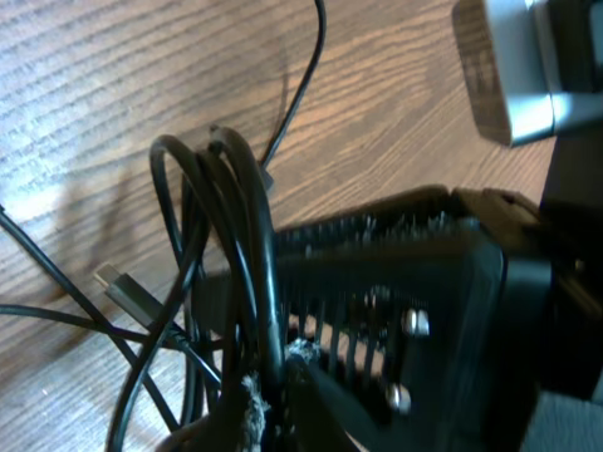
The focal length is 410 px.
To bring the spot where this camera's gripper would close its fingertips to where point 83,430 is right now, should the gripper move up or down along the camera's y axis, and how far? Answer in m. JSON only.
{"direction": "down", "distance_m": 0.065}

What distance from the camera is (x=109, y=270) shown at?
19.5 cm

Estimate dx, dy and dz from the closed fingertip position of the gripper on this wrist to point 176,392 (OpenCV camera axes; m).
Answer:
(-0.064, 0.059, 0.128)

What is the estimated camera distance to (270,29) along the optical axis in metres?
0.252

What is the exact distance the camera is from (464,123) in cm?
41.2

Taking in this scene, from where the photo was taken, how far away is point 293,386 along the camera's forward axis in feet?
0.241

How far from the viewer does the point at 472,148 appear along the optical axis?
1.399ft

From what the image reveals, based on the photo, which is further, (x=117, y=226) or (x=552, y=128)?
(x=117, y=226)

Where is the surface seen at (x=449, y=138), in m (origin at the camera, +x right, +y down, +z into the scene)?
(0.140, -0.083, 0.396)

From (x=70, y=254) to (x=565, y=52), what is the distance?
0.641 ft

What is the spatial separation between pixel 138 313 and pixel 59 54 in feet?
0.404

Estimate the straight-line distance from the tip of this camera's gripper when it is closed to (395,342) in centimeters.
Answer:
2.9

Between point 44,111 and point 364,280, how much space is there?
0.162 m

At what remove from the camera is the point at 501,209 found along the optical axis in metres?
0.121

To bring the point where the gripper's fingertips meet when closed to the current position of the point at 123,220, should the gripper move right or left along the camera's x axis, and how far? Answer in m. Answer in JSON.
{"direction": "left", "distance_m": 0.083}

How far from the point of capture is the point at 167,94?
0.691ft

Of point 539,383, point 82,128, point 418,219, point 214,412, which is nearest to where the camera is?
point 214,412

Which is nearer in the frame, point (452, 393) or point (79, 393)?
point (452, 393)

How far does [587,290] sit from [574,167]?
0.045 metres

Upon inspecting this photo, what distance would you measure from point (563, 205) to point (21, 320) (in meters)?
0.209

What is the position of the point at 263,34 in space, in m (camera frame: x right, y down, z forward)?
(-0.024, -0.117, 0.249)

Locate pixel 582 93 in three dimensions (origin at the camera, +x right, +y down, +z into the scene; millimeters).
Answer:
(61, -29, 91)

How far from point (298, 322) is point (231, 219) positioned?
0.033 metres

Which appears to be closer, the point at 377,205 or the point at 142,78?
the point at 377,205

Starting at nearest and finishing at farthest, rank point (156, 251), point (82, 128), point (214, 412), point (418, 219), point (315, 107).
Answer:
1. point (214, 412)
2. point (418, 219)
3. point (82, 128)
4. point (156, 251)
5. point (315, 107)

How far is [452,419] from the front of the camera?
0.312 ft

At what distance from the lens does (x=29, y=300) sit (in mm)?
173
